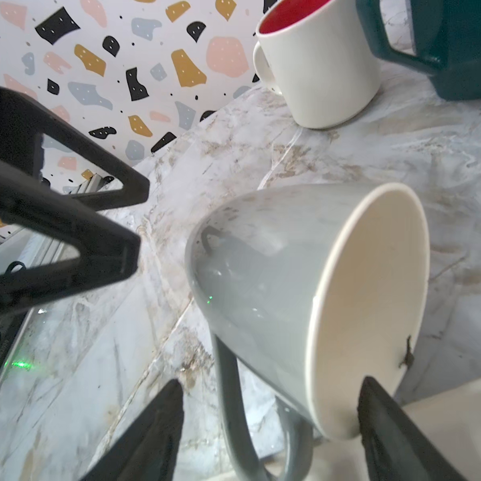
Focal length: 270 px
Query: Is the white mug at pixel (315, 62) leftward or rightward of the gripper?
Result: Right
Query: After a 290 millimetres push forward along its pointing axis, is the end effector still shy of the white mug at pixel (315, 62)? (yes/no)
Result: No
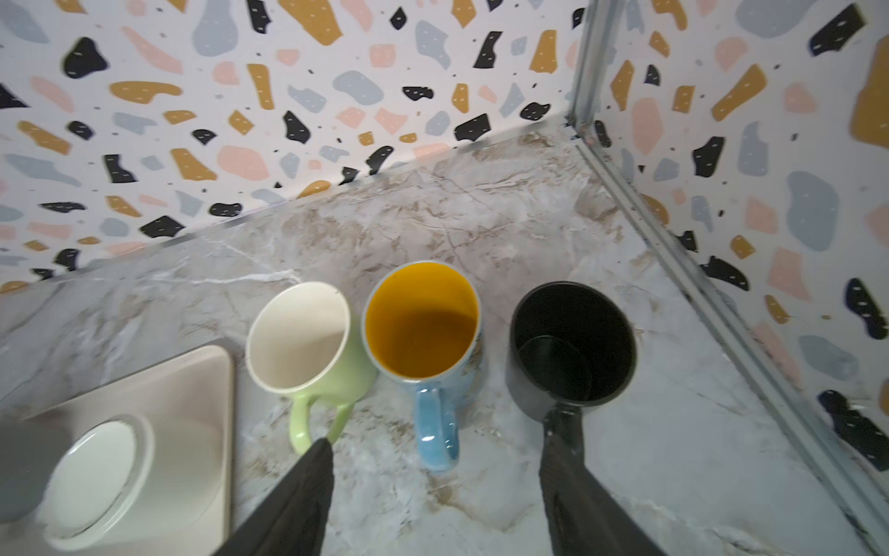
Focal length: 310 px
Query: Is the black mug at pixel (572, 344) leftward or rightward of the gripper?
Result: Right
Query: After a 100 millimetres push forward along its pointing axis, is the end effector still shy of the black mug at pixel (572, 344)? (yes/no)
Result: Yes
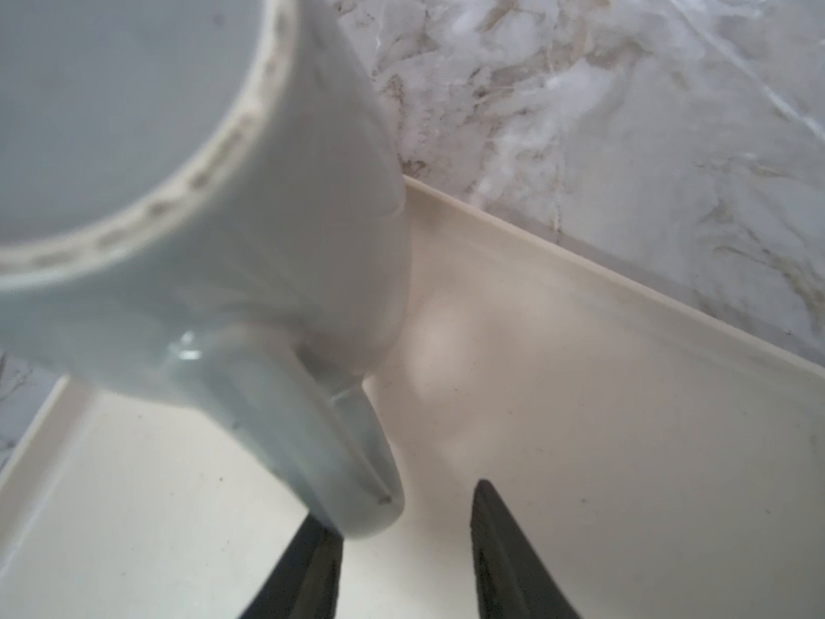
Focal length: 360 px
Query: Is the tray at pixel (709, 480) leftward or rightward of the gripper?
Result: Right
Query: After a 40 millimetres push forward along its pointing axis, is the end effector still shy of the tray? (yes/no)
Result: No
